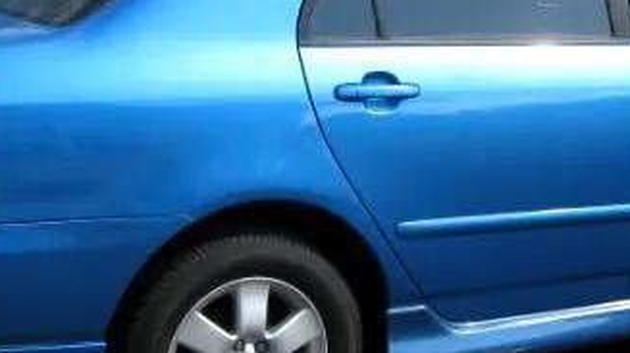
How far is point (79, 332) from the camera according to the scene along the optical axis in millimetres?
4315

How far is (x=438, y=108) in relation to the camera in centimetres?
459

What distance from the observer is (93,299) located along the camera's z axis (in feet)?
14.1

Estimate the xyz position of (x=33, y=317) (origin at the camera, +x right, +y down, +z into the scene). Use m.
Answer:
(-0.66, 0.33, 4.26)

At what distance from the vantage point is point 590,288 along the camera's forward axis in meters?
4.96

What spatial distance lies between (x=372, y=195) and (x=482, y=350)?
0.59 m

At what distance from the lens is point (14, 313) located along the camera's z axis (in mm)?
4238

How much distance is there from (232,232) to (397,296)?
51 centimetres

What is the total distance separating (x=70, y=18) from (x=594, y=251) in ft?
5.12

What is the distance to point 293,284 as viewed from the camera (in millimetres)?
4503

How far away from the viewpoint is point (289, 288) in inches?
177

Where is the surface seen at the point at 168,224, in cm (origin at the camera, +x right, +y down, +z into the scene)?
(-35, 11, 431)

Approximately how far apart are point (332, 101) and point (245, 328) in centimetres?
60

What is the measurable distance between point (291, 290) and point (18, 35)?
92 centimetres

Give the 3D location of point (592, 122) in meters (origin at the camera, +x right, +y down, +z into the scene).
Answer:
(0.75, -0.14, 4.80)

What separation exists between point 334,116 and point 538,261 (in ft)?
2.50

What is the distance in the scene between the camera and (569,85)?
4777 millimetres

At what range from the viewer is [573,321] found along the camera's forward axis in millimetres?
4960
